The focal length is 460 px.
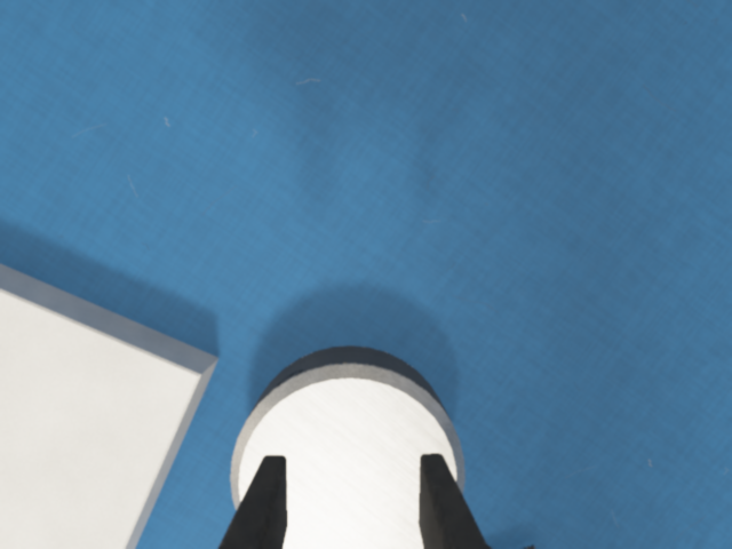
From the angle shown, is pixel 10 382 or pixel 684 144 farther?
pixel 684 144

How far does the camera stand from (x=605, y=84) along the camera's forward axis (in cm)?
18.7

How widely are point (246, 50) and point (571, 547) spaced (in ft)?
0.830

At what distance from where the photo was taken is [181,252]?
0.188 m

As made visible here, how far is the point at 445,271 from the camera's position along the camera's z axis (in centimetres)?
19.2

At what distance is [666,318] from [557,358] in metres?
0.050

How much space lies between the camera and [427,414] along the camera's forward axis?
161mm

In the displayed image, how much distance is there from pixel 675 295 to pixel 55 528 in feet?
0.865

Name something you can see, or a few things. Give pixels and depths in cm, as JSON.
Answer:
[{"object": "can", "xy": [348, 447], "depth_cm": 16.1}]

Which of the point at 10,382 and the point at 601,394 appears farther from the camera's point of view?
the point at 601,394

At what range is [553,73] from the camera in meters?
0.186

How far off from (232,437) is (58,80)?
160 mm

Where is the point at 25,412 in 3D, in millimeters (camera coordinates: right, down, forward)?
(-124, 50, 167)

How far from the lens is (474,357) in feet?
0.641

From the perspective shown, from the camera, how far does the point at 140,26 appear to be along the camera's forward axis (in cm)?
18.0

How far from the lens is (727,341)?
19.8 cm

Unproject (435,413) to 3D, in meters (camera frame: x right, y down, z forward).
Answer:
(0.024, 0.049, 0.162)
